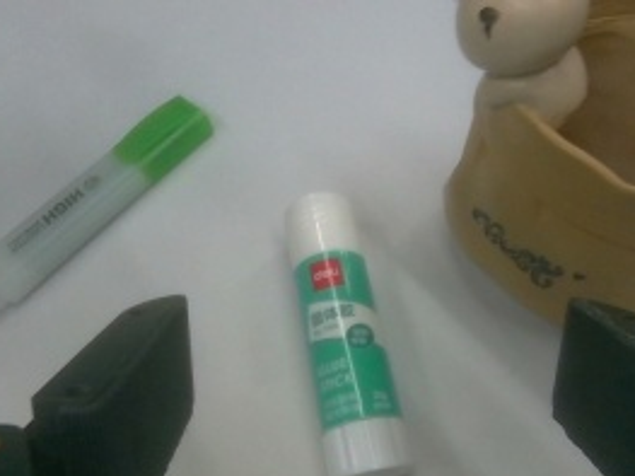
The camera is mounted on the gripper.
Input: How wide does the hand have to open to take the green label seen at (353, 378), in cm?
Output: around 2.1 cm
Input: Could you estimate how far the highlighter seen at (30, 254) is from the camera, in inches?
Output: around 8.3 in
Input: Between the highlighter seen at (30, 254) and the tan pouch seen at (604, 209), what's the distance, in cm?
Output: around 20.4 cm
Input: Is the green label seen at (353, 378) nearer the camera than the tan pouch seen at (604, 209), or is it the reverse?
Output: the tan pouch
